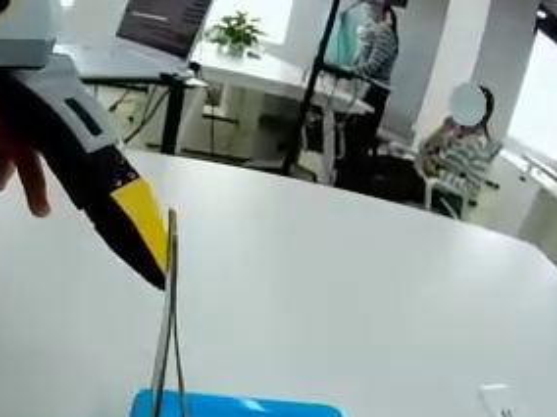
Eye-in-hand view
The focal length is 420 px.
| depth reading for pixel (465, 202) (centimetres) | 202 |
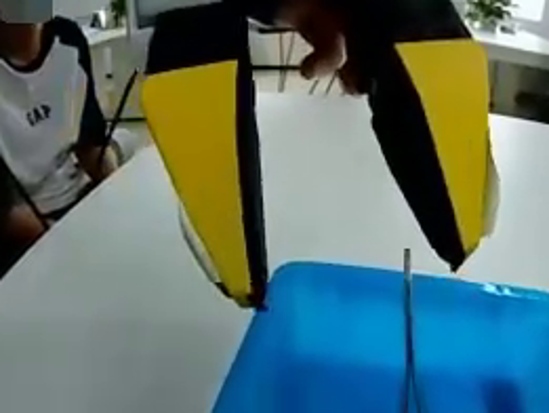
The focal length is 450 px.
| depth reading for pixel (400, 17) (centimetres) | 9 |
